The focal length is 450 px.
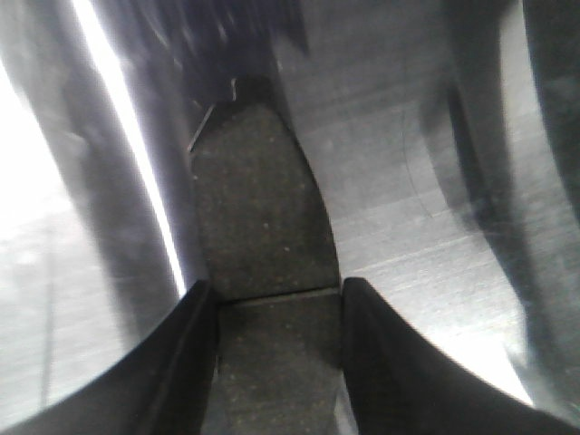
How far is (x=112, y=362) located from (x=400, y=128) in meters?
0.145

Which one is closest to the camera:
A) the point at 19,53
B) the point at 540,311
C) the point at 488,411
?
the point at 488,411

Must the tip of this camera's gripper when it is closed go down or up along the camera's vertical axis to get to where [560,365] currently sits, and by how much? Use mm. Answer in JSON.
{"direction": "down", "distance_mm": 40}

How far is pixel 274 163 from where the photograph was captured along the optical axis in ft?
0.354

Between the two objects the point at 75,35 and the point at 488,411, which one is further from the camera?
the point at 75,35

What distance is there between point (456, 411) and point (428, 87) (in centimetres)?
13.9

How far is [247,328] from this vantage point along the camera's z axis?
0.115m

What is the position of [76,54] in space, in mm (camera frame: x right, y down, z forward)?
(-74, -53, 165)

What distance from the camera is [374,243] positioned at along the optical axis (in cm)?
17.8

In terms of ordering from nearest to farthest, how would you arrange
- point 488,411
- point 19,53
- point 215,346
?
point 488,411 < point 215,346 < point 19,53

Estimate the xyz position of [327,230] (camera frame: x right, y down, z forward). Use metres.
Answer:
(0.012, 0.008, 0.112)

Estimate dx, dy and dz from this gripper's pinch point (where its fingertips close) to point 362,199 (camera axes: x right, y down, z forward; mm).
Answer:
(33, -29, 56)

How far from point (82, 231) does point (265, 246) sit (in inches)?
3.63

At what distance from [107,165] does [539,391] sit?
19.8cm

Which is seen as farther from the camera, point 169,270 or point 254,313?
point 169,270

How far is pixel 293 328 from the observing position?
115 millimetres

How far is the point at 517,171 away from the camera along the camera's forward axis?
0.590 feet

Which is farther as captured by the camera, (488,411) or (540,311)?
(540,311)

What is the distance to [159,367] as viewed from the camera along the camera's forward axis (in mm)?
76

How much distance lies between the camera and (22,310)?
0.564ft

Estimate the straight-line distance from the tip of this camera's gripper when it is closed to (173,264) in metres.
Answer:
0.067

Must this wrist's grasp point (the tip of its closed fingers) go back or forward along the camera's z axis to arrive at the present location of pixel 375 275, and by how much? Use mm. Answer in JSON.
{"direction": "forward", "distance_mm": 59}

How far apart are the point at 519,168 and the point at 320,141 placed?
0.265 ft

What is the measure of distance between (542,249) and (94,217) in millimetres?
178

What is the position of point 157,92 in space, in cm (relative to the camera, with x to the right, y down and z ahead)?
(-4.6, -4.0, 16.8)

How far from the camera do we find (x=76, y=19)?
0.164m

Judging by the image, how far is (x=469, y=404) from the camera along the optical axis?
0.210 feet
